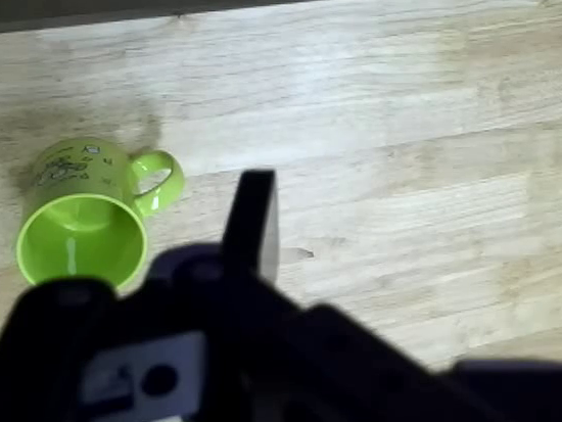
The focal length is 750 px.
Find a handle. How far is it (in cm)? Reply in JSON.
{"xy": [154, 160], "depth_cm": 58.2}
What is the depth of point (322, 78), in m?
0.62
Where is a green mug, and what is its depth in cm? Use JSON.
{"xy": [81, 237], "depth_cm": 59.5}
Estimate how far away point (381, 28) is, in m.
0.62
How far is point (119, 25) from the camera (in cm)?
55.9
